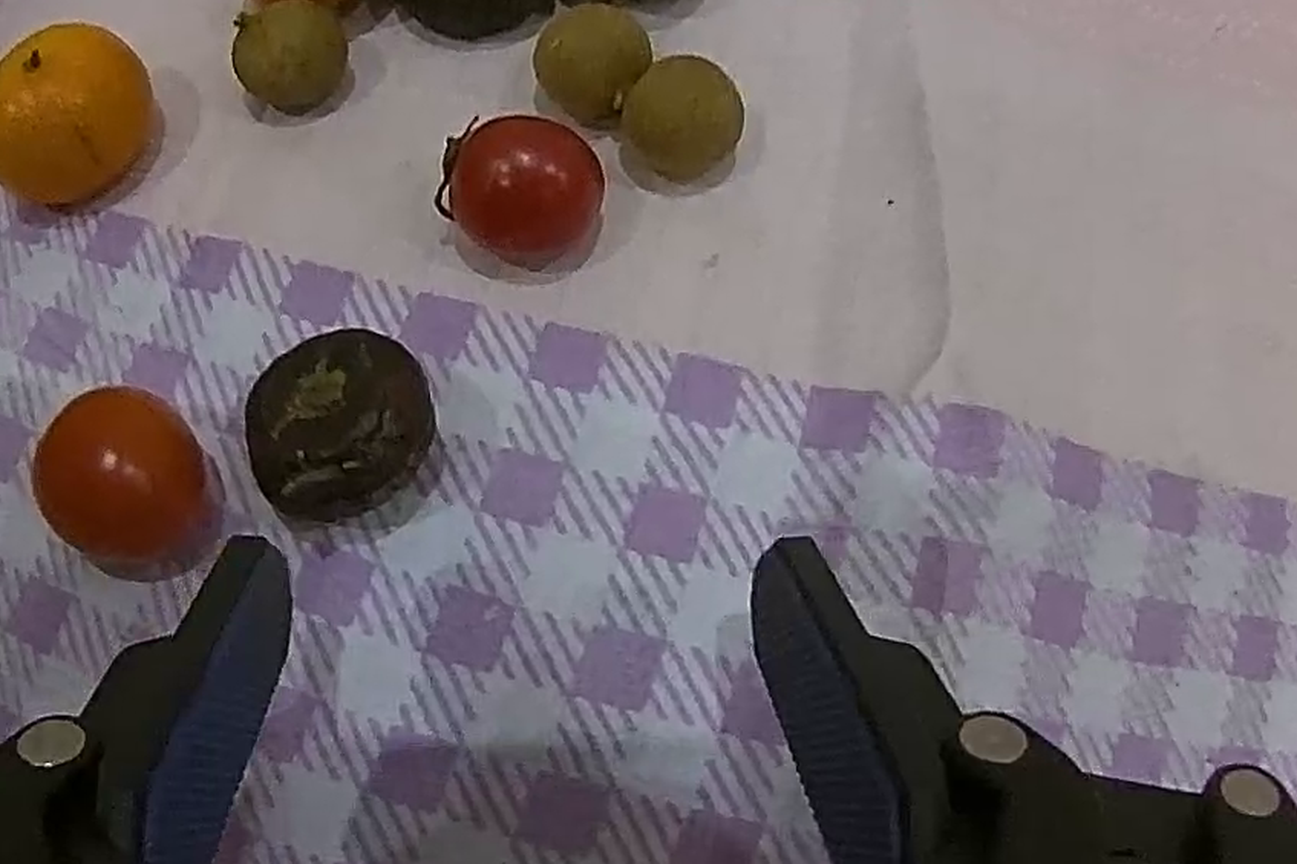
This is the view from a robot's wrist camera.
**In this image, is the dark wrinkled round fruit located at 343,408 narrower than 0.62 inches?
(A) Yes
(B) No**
(B) No

